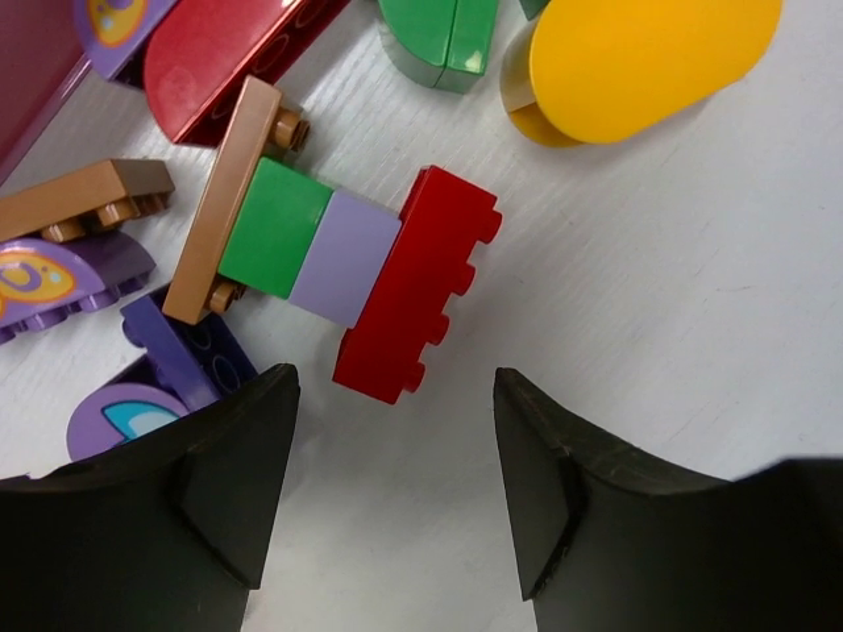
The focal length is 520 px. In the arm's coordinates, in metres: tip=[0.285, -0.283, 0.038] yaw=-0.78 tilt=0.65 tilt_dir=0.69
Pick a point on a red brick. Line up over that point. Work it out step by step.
Red brick: at (419, 283)
Going straight down, the gripper lands at: (393, 379)
Offset right in the picture ≈ 0.007 m
Offset up in the picture ≈ 0.028 m
Picture right, in the arm's axes = (cos(yaw), sin(yaw)) = (cos(-0.78), sin(-0.78)) = (0.711, -0.703)
Picture up, in the arm's axes = (-sin(yaw), cos(yaw)) = (0.703, 0.711)
Move = offset right × picture right + offset up × picture up = 0.007 × (0.711, -0.703) + 0.028 × (0.703, 0.711) = (0.025, 0.015) m
New position = tip + move = (0.285, -0.283) + (0.025, 0.015) = (0.310, -0.268) m
Length of the move = √(0.025² + 0.015²) = 0.029 m
Lined up to begin with (within 0.02 m)? 0.029 ≥ 0.02, so no
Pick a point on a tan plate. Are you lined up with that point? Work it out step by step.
Tan plate: at (227, 198)
Going straight down, the gripper lands at: (393, 379)
Offset right in the picture ≈ -0.041 m
Offset up in the picture ≈ 0.051 m
Picture right, in the arm's axes = (cos(yaw), sin(yaw)) = (cos(-0.78), sin(-0.78)) = (0.711, -0.703)
Picture up, in the arm's axes = (-sin(yaw), cos(yaw)) = (0.703, 0.711)
Move = offset right × picture right + offset up × picture up = -0.041 × (0.711, -0.703) + 0.051 × (0.703, 0.711) = (0.007, 0.065) m
New position = tip + move = (0.285, -0.283) + (0.007, 0.065) = (0.292, -0.218) m
Length of the move = √(0.007² + 0.065²) = 0.065 m
Lined up (within 0.02 m)? 0.065 ≥ 0.02, so no
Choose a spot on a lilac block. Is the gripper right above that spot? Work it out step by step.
Lilac block: at (345, 254)
Going straight down, the gripper lands at: (393, 379)
Offset right in the picture ≈ -0.012 m
Offset up in the picture ≈ 0.036 m
Picture right, in the arm's axes = (cos(yaw), sin(yaw)) = (cos(-0.78), sin(-0.78)) = (0.711, -0.703)
Picture up, in the arm's axes = (-sin(yaw), cos(yaw)) = (0.703, 0.711)
Move = offset right × picture right + offset up × picture up = -0.012 × (0.711, -0.703) + 0.036 × (0.703, 0.711) = (0.017, 0.034) m
New position = tip + move = (0.285, -0.283) + (0.017, 0.034) = (0.302, -0.249) m
Length of the move = √(0.017² + 0.034²) = 0.038 m
Lined up (within 0.02 m)? 0.038 ≥ 0.02, so no
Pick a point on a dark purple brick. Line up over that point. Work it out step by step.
Dark purple brick: at (191, 349)
Going straight down, the gripper lands at: (393, 379)
Offset right in the picture ≈ -0.055 m
Offset up in the picture ≈ 0.010 m
Picture right, in the arm's axes = (cos(yaw), sin(yaw)) = (cos(-0.78), sin(-0.78)) = (0.711, -0.703)
Picture up, in the arm's axes = (-sin(yaw), cos(yaw)) = (0.703, 0.711)
Move = offset right × picture right + offset up × picture up = -0.055 × (0.711, -0.703) + 0.010 × (0.703, 0.711) = (-0.032, 0.046) m
New position = tip + move = (0.285, -0.283) + (-0.032, 0.046) = (0.253, -0.237) m
Length of the move = √((-0.032)² + 0.046²) = 0.056 m
Lined up to begin with (within 0.02 m)? 0.056 ≥ 0.02, so no
